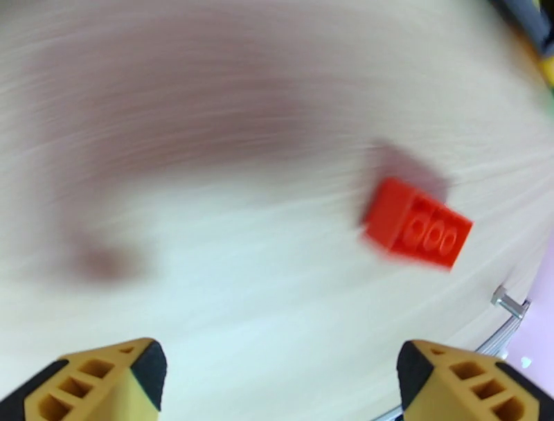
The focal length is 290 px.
Query: Which one is deeper in the image, point (224, 278) or point (506, 209)?
Result: point (506, 209)
Query: Need depth of point (77, 188) from the camera. Use cm. Leave out the unit.
Result: 8.6
Query: Estimate the camera's range to point (124, 329). Use cm. Leave out the unit.
Result: 11.4
